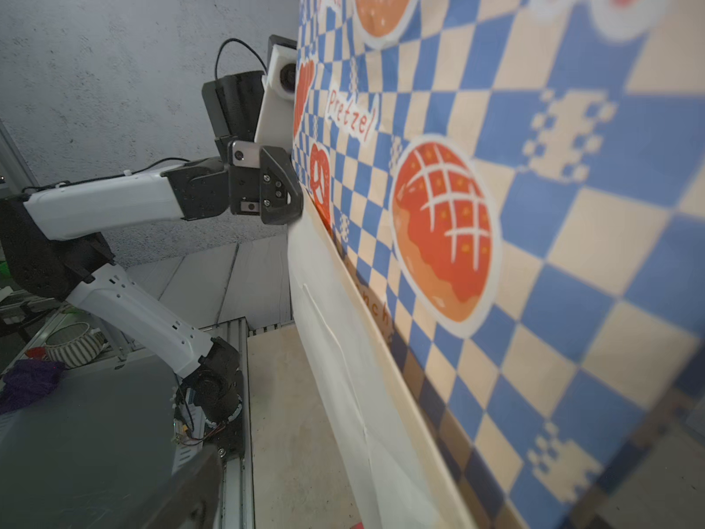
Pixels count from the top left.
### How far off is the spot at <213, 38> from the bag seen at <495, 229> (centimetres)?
70.1

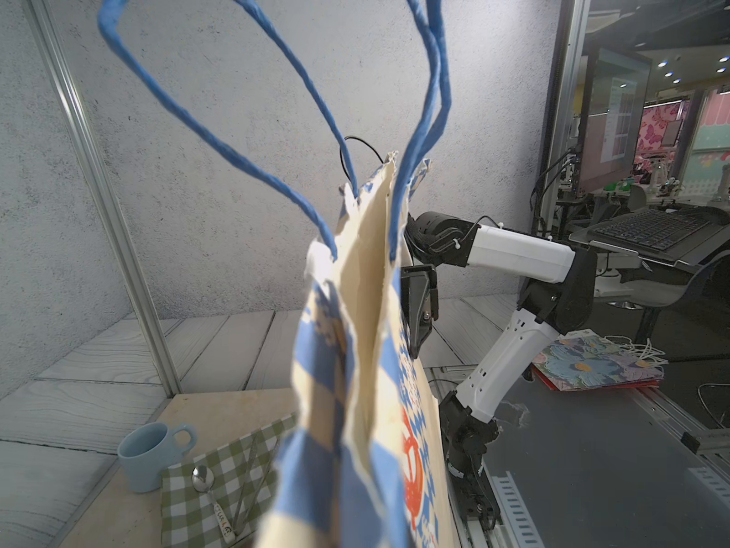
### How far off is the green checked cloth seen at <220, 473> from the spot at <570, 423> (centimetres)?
76.1

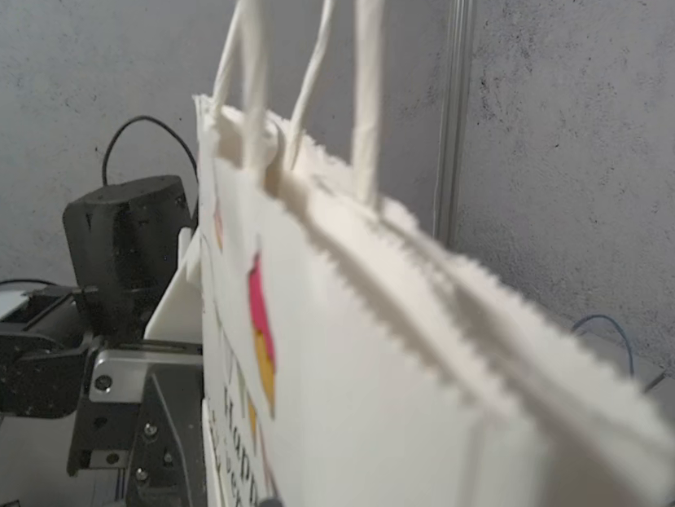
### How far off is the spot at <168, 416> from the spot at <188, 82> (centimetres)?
54.2

